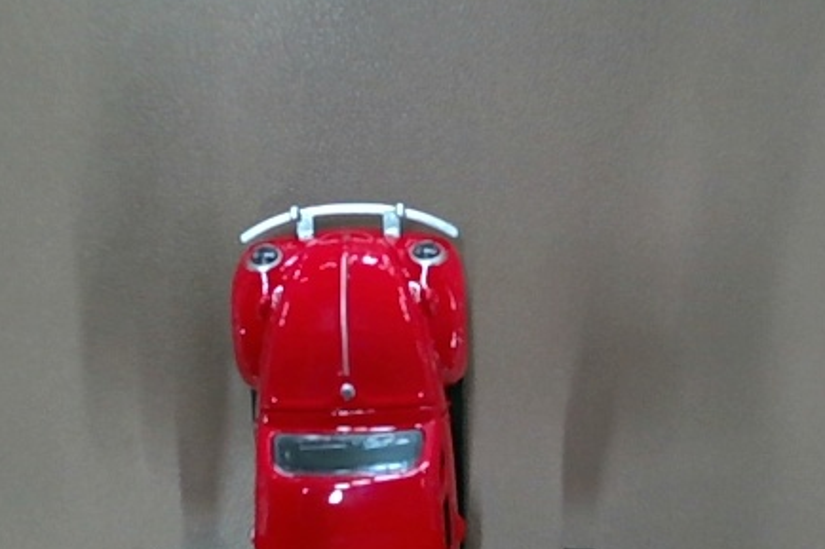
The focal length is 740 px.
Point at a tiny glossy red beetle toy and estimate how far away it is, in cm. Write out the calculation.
Pixel: (350, 487)
Edge pixels: (255, 476), (458, 467)
Apparent span = sqrt((458 - 255)**2 + (476 - 467)**2) = 203 px
Physical span ~ 3.8 cm
Distance from the camera = focal length * physical span / apparent span = 740 * 3.8 / 203 = 13.9 cm
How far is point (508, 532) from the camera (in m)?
0.17
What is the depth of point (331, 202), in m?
0.15
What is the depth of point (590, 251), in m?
0.16
